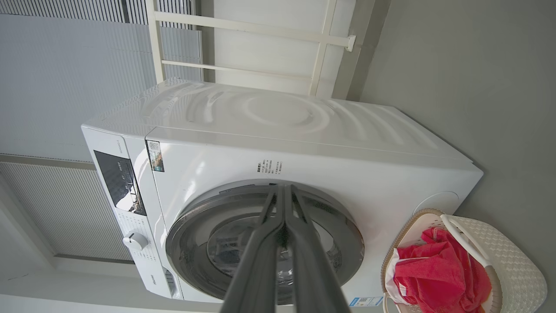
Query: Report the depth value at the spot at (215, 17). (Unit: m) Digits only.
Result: 1.12
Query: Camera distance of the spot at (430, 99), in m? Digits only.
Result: 0.64
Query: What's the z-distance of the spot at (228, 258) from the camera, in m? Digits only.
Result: 0.60
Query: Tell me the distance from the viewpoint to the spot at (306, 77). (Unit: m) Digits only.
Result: 1.27
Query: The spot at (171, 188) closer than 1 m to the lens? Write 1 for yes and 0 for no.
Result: 1
